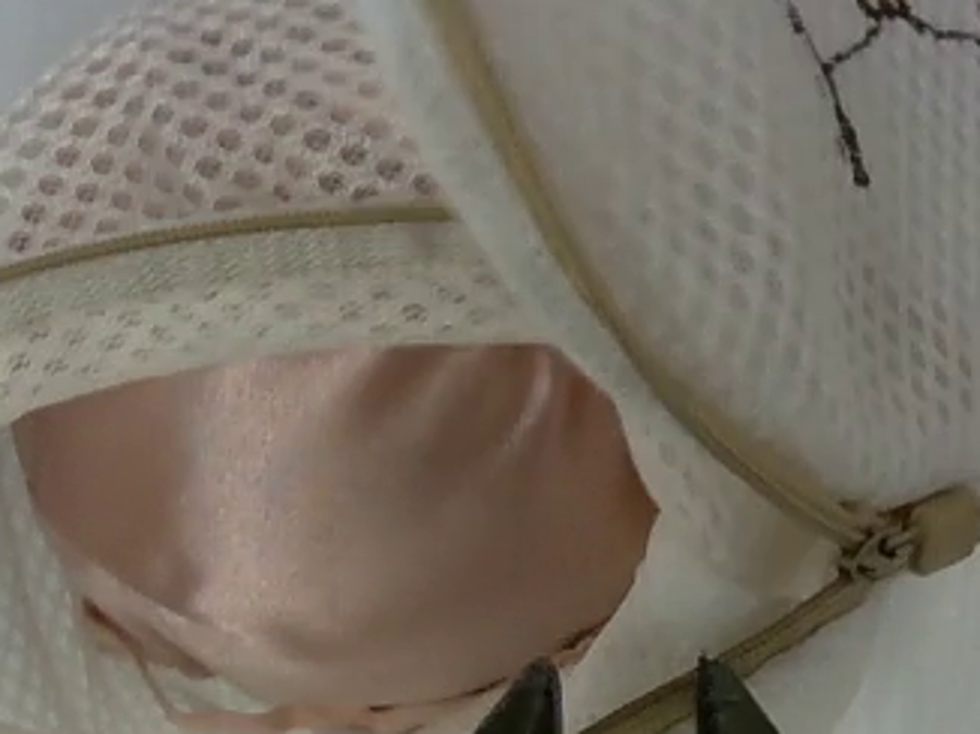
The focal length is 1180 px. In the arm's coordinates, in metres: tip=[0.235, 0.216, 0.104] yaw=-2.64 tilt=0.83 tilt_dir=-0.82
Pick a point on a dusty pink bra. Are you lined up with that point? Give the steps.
Dusty pink bra: at (332, 536)
Spot straight below the gripper: (634, 680)
Gap right in the image ~ -0.048 m
Gap up in the image ~ 0.017 m
Image right, in the arm's axes = (cos(yaw), sin(yaw)) = (cos(-2.64), sin(-2.64)) = (-0.877, -0.481)
Image up, in the arm's axes = (-sin(yaw), cos(yaw)) = (0.481, -0.877)
Move = gap right * image right + gap up * image up = -0.048 * (-0.877, -0.481) + 0.017 * (0.481, -0.877) = (0.050, 0.008) m
Target = tip + move = (0.235, 0.216) + (0.050, 0.008) = (0.285, 0.224) m
Distance to move = sqrt(0.050**2 + 0.008**2) = 0.051 m
Lined up (within 0.02 m)? 0.051 >= 0.02, so no
